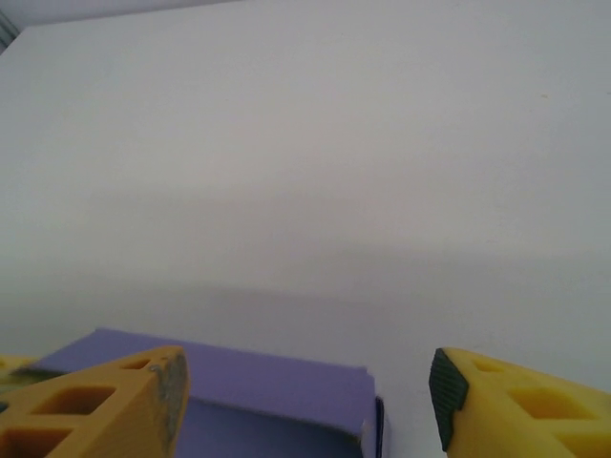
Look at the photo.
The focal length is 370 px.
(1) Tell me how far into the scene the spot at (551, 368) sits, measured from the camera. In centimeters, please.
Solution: The depth is 22.7 cm.
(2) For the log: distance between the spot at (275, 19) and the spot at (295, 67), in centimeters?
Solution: Roughly 11.9 cm in a straight line.
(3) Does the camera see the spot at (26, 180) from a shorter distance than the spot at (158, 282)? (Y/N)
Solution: N
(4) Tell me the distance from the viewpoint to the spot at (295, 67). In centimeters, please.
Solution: 44.0 cm.
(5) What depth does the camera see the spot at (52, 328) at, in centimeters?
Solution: The depth is 32.1 cm.
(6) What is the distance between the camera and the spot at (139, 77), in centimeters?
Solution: I'd estimate 50.3 cm.
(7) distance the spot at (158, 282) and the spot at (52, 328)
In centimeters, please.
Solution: Close to 10.2 cm.
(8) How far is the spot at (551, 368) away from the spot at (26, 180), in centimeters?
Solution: 54.7 cm or so.
